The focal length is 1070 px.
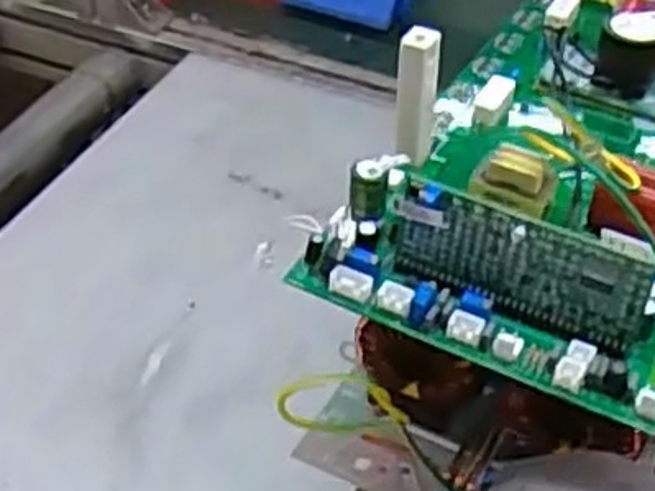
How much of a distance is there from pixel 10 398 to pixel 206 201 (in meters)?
0.216

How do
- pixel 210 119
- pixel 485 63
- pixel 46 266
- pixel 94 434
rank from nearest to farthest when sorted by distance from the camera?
pixel 485 63, pixel 94 434, pixel 46 266, pixel 210 119

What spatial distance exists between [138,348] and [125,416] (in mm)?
51

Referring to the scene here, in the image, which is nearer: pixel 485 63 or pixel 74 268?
pixel 485 63

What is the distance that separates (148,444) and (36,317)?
112 mm

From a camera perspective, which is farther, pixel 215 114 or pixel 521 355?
pixel 215 114

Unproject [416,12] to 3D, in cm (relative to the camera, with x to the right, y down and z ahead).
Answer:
(8.2, -21.5, 97.6)

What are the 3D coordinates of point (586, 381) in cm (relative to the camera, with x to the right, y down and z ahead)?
(7.6, 4.0, 31.2)

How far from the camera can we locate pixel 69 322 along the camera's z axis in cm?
65.5

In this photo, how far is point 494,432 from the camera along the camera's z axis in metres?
0.407

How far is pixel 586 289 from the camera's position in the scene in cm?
31.8

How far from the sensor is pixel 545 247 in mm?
319

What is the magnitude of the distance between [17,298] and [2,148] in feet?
0.697

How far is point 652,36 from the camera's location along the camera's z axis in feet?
1.324

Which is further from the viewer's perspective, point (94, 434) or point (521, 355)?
point (94, 434)

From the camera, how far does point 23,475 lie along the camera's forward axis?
573 millimetres

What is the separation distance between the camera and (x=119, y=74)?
0.902 metres

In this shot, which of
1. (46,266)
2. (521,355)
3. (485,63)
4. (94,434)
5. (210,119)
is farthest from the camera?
(210,119)

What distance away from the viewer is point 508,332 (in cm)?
32.0

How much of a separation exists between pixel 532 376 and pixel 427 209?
0.059 meters

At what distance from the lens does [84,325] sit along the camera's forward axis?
0.655m

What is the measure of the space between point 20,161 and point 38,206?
0.106 metres

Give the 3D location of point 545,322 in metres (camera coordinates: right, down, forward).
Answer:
(0.068, 0.024, 0.330)
